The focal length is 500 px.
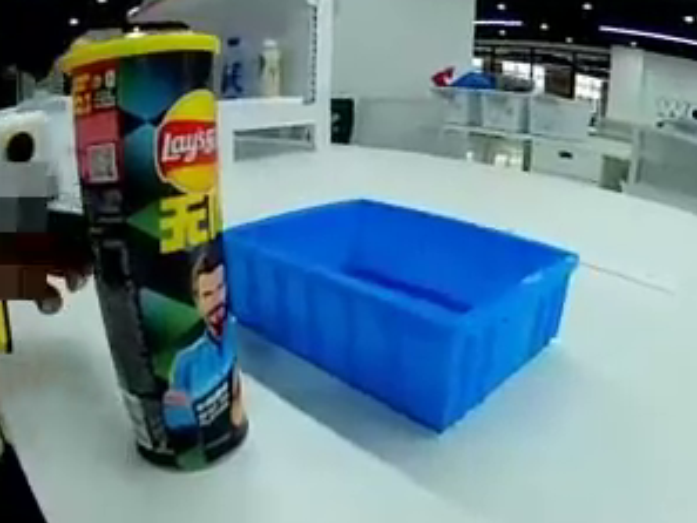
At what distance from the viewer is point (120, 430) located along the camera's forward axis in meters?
0.26

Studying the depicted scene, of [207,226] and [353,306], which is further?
[353,306]

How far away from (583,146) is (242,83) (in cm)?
174.8

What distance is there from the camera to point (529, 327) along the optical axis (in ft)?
1.00

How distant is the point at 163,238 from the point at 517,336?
215mm

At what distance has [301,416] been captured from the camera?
0.28 m

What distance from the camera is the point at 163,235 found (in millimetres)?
194

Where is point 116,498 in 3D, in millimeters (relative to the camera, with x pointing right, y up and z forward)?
(-120, -114, 209)

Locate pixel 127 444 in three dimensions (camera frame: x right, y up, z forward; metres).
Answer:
(-0.128, -0.100, 0.249)

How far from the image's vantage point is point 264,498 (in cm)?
21.5

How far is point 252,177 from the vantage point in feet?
3.42

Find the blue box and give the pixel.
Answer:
(414, 301)

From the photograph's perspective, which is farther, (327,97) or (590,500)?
(327,97)

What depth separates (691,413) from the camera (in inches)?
10.36

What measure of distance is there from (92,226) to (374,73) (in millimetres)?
2996

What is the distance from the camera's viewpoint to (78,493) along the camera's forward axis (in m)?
0.21

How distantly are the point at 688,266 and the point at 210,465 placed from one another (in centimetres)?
62.7
